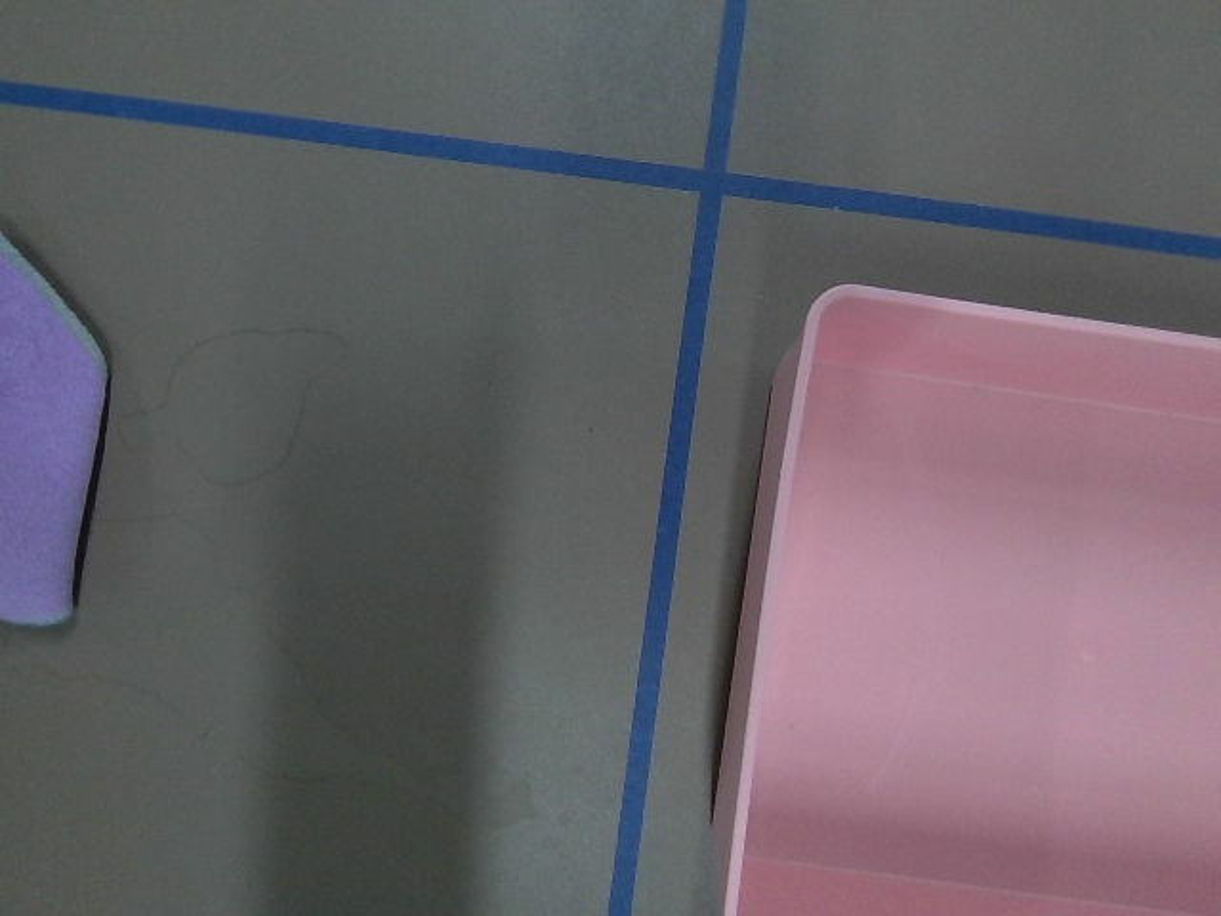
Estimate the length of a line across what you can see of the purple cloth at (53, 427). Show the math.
Real size: about 14.3 cm
Edge pixels: (53, 292), (53, 623)
Size in the image = 623 - 292 = 331 px
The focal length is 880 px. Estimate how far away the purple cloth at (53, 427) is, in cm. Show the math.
Depth = focal length * real size / size in the image = 880 * 14.3 / 331 = 38.0 cm
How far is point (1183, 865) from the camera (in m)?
0.39
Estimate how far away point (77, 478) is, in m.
0.38
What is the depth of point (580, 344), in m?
0.40
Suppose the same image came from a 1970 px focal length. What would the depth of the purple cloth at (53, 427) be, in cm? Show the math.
Depth = focal length * real size / size in the image = 1970 * 14.3 / 331 = 85.1 cm
